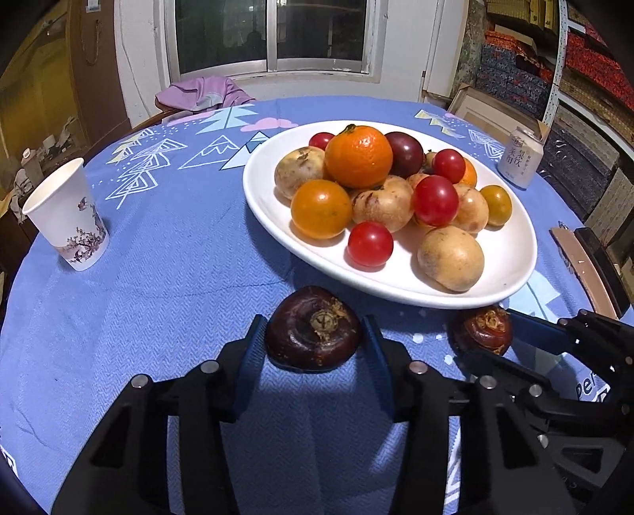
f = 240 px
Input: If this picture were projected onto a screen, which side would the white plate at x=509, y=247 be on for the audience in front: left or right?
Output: right
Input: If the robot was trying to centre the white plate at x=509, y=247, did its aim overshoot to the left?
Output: yes
